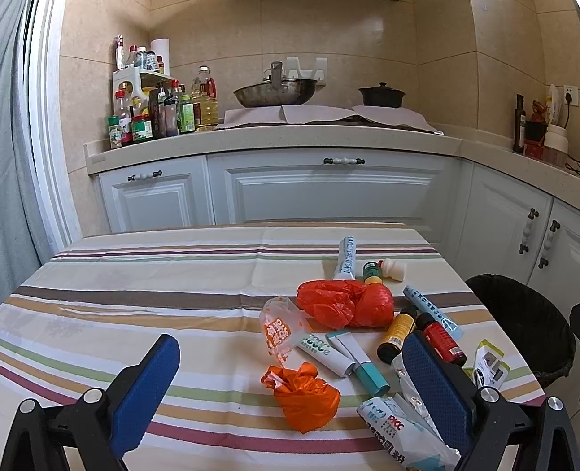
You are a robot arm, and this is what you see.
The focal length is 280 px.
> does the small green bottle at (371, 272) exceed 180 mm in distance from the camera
Yes.
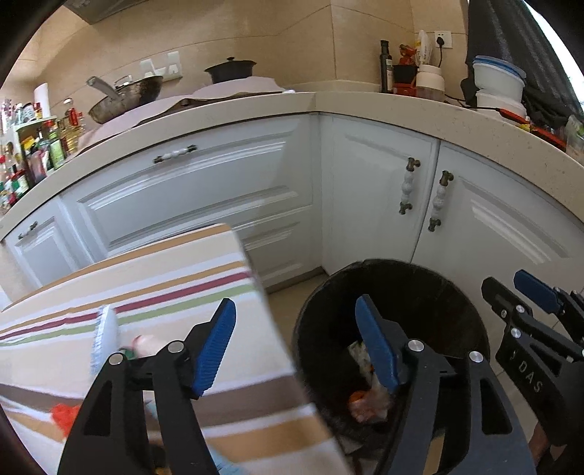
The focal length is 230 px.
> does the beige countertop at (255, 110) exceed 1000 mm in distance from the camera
No.
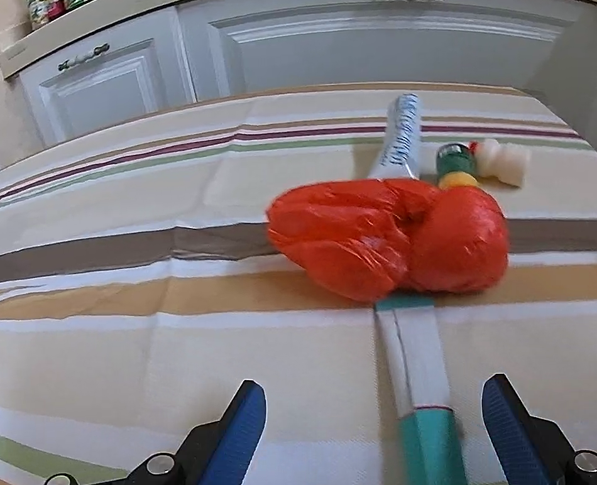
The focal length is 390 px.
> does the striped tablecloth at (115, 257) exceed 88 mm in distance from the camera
Yes.
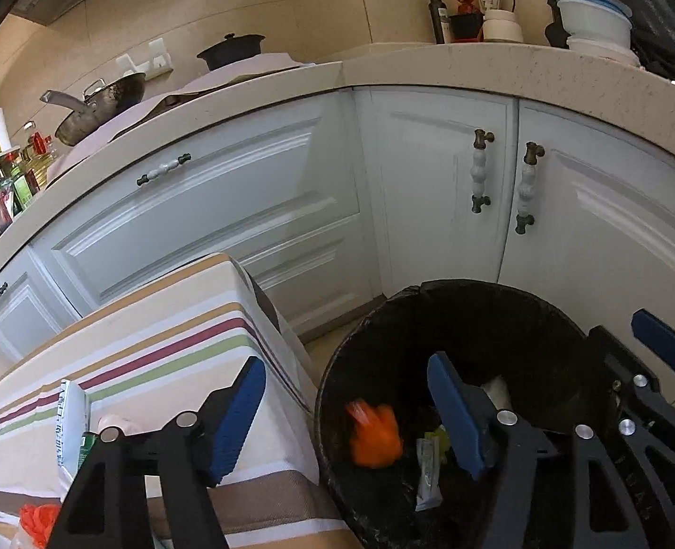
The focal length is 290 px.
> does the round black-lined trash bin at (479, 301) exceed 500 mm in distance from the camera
No.
